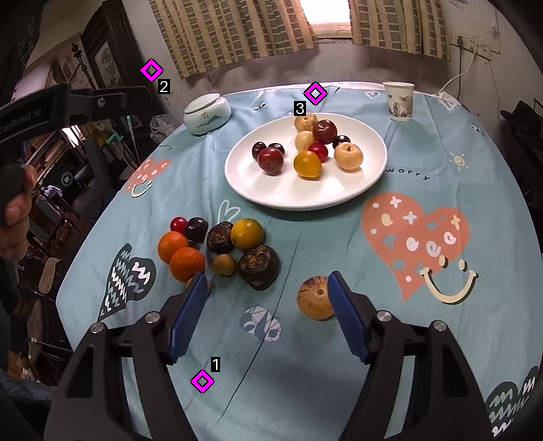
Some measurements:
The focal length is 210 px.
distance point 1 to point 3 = 66 cm
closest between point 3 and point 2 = point 3
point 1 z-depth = 16 cm
